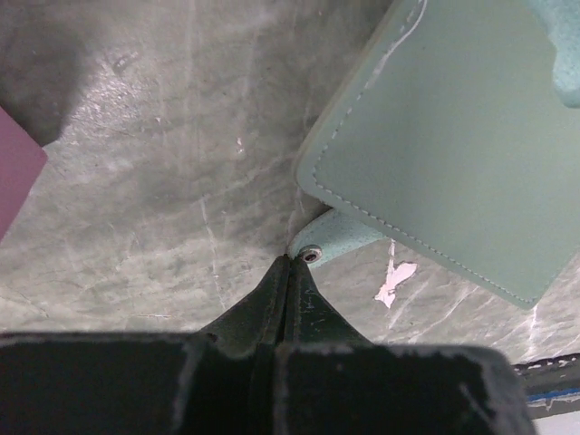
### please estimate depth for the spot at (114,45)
3.8in

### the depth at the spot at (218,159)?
4.8in

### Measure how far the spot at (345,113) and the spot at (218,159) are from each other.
2.2in

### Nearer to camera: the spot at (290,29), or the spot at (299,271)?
The spot at (290,29)

